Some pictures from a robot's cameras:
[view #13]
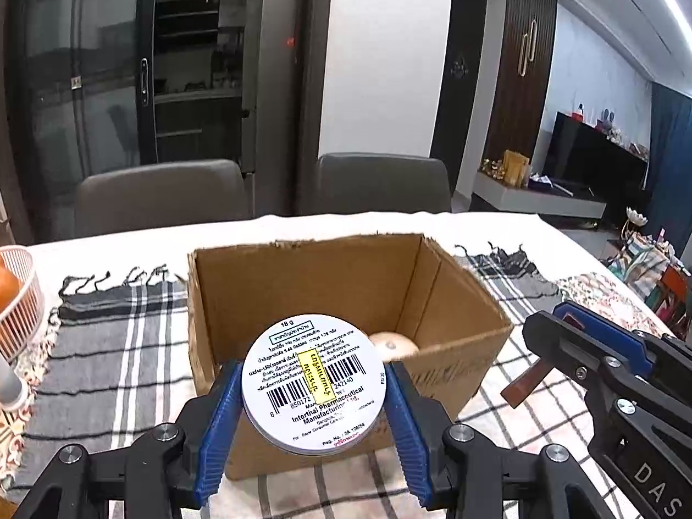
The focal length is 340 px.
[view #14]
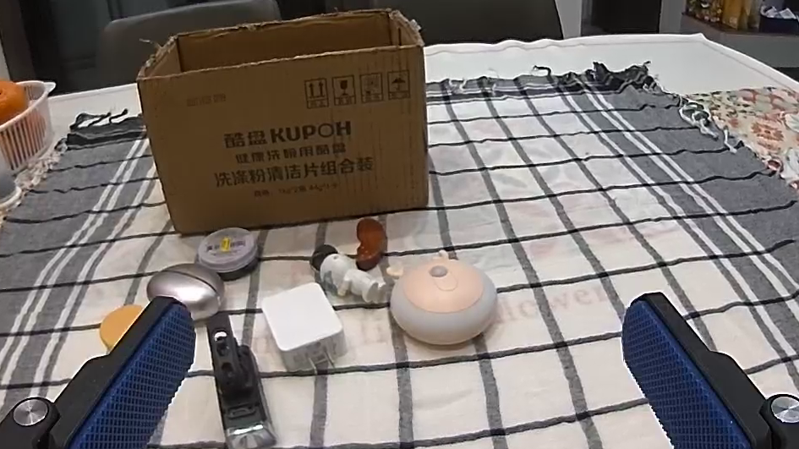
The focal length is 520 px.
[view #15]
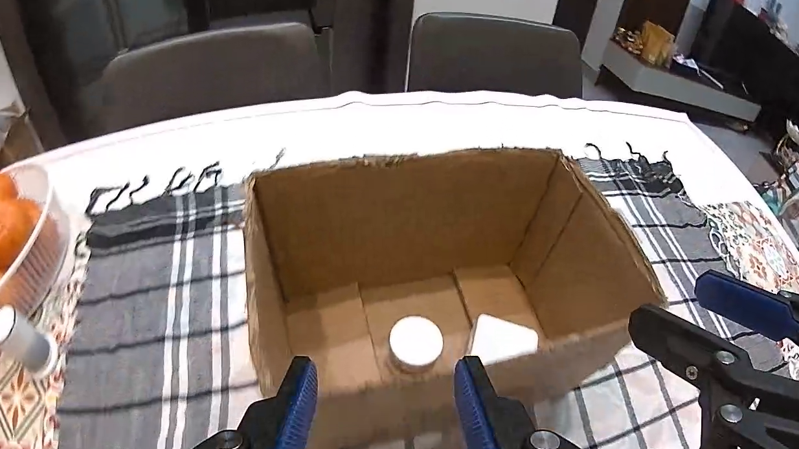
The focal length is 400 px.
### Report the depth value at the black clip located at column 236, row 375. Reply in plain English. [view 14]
It's roughly 269mm from the lens.

